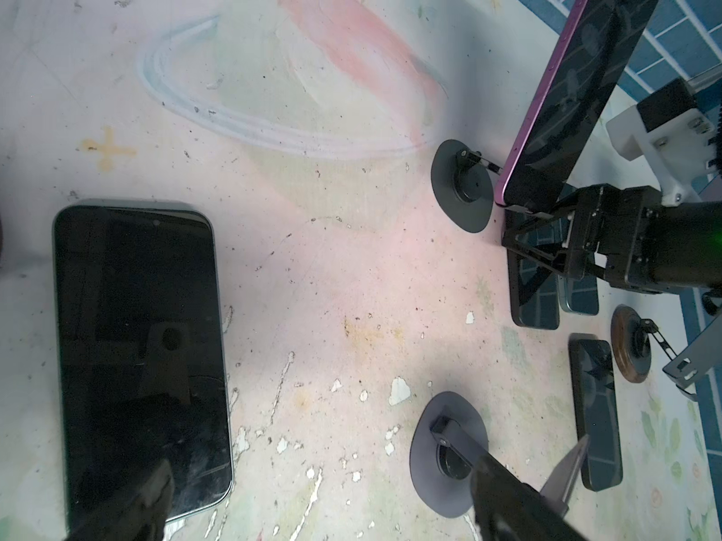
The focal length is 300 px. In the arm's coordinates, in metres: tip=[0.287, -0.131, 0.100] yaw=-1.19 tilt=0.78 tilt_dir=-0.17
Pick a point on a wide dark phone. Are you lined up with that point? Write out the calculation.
Wide dark phone: at (139, 333)
Spot straight below the gripper: (240, 418)
Error right in the picture ≈ -0.055 m
Error up in the picture ≈ 0.043 m
Picture right, in the arm's axes = (cos(yaw), sin(yaw)) = (cos(-1.19), sin(-1.19)) = (0.372, -0.928)
Picture up, in the arm's axes = (-sin(yaw), cos(yaw)) = (0.928, 0.372)
Move = error right * picture right + error up * picture up = -0.055 * (0.372, -0.928) + 0.043 * (0.928, 0.372) = (0.019, 0.067) m
Target = tip + move = (0.287, -0.131) + (0.019, 0.067) = (0.306, -0.064) m
Length of the move = sqrt(0.019^2 + 0.067^2) = 0.070 m
Lined up (within 0.02 m)? 0.070 >= 0.02, so no
